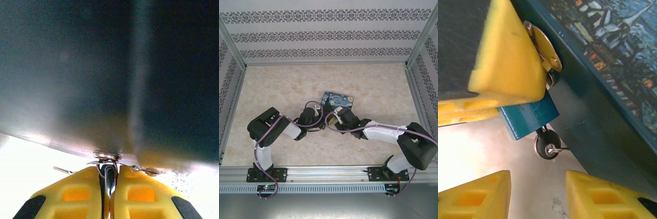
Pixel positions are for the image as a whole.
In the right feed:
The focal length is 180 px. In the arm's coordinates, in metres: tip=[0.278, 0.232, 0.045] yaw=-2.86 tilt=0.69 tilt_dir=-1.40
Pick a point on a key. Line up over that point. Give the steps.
Key: at (546, 145)
Going straight down, the gripper lands at: (533, 172)
Error right in the image ≈ 0.004 m
Error up in the image ≈ 0.017 m
Image right, in the arm's axes = (cos(yaw), sin(yaw)) = (cos(-2.86), sin(-2.86)) = (-0.961, -0.278)
Image up, in the arm's axes = (-sin(yaw), cos(yaw)) = (0.278, -0.961)
Move = error right × image right + error up × image up = 0.004 × (-0.961, -0.278) + 0.017 × (0.278, -0.961) = (0.001, -0.017) m
New position = tip + move = (0.278, 0.232) + (0.001, -0.017) = (0.279, 0.215) m
Length of the move = √(0.001² + (-0.017)²) = 0.017 m
Lined up before the move (within 0.02 m)? 0.017 < 0.02, so yes
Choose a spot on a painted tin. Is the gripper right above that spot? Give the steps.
Painted tin: at (628, 68)
Going straight down, the gripper lands at: (533, 172)
Error right in the image ≈ 0.030 m
Error up in the image ≈ 0.043 m
Image right, in the arm's axes = (cos(yaw), sin(yaw)) = (cos(-2.86), sin(-2.86)) = (-0.961, -0.278)
Image up, in the arm's axes = (-sin(yaw), cos(yaw)) = (0.278, -0.961)
Move = error right × image right + error up × image up = 0.030 × (-0.961, -0.278) + 0.043 × (0.278, -0.961) = (-0.017, -0.050) m
New position = tip + move = (0.278, 0.232) + (-0.017, -0.050) = (0.261, 0.182) m
Length of the move = √((-0.017)² + (-0.050)²) = 0.053 m
Lined up (within 0.02 m)? 0.053 ≥ 0.02, so no
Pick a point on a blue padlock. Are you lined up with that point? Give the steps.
Blue padlock: at (529, 119)
Going straight down, the gripper lands at: (533, 172)
Error right in the image ≈ -0.007 m
Error up in the image ≈ 0.028 m
Image right, in the arm's axes = (cos(yaw), sin(yaw)) = (cos(-2.86), sin(-2.86)) = (-0.961, -0.278)
Image up, in the arm's axes = (-sin(yaw), cos(yaw)) = (0.278, -0.961)
Move = error right × image right + error up × image up = -0.007 × (-0.961, -0.278) + 0.028 × (0.278, -0.961) = (0.015, -0.025) m
New position = tip + move = (0.278, 0.232) + (0.015, -0.025) = (0.293, 0.207) m
Length of the move = √(0.015² + (-0.025)²) = 0.029 m
Lined up (within 0.02 m)? 0.029 ≥ 0.02, so no
